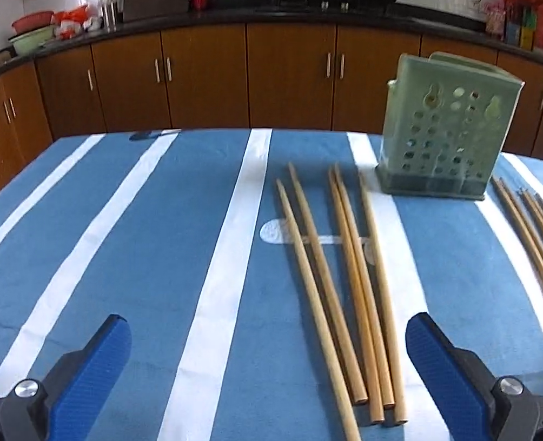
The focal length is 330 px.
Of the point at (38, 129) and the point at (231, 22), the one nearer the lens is the point at (231, 22).
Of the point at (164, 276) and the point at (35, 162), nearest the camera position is the point at (164, 276).
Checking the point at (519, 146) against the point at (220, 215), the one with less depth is the point at (220, 215).
